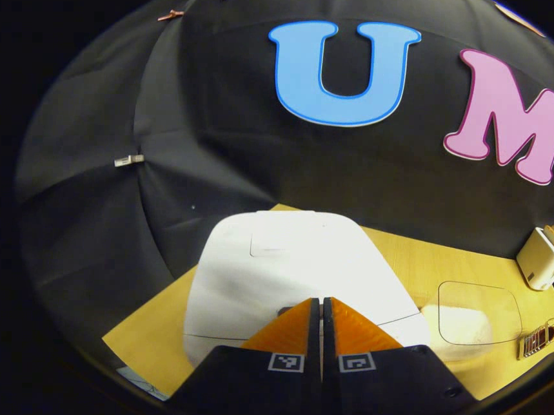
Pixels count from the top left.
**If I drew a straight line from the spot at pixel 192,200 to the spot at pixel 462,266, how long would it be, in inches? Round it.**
36 in

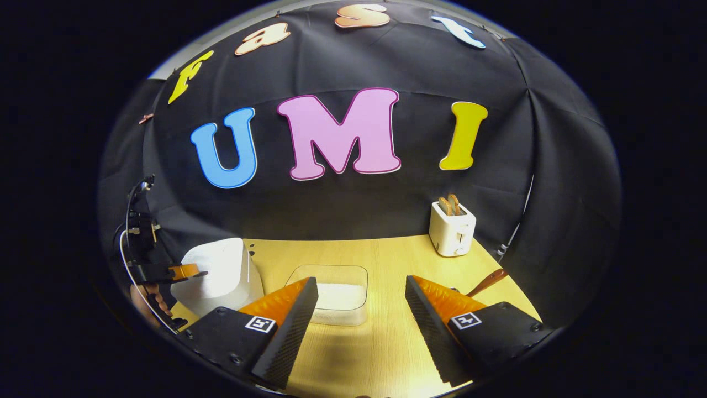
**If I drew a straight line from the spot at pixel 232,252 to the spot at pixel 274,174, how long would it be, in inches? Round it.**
12 in

